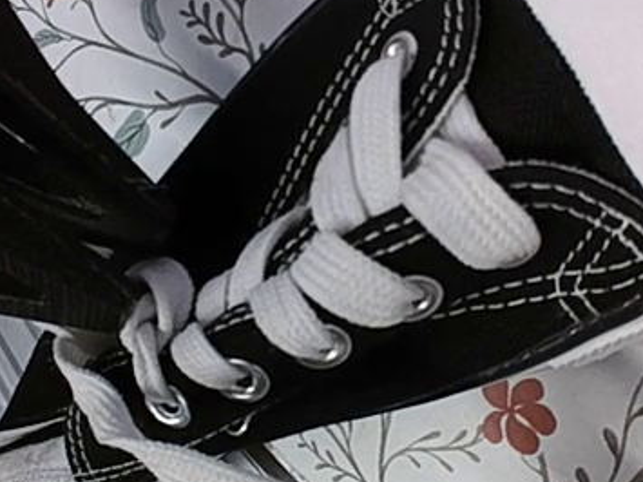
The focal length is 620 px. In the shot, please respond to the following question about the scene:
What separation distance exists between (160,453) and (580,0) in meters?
0.090

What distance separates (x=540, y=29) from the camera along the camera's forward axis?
0.079 m

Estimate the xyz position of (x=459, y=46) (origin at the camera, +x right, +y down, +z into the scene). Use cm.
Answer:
(2.0, -2.9, 8.7)

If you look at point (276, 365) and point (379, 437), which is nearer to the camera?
point (276, 365)

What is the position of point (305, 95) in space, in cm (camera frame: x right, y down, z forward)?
(-0.3, -2.9, 11.9)

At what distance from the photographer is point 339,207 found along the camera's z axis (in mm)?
95

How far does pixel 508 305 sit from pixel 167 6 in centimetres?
15.0

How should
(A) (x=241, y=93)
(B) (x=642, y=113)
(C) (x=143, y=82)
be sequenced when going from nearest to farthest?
(B) (x=642, y=113) < (A) (x=241, y=93) < (C) (x=143, y=82)

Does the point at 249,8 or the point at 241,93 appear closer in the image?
the point at 241,93

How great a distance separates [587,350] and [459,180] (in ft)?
0.125

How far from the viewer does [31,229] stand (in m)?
0.094

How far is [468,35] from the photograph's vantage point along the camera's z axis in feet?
0.283

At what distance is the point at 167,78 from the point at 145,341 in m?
0.109

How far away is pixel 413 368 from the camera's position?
10.5 centimetres

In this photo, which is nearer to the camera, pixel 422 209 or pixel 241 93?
pixel 422 209

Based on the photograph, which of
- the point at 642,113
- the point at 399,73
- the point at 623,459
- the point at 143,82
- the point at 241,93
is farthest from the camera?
the point at 143,82

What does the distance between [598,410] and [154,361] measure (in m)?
0.088

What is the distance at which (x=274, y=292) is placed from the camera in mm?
96

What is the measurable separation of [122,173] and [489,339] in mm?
70

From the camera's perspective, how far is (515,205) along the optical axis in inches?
3.01

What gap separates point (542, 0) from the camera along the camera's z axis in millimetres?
79

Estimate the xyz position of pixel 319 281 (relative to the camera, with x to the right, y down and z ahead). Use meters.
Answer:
(0.000, 0.006, 0.091)

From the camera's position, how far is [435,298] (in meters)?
0.091
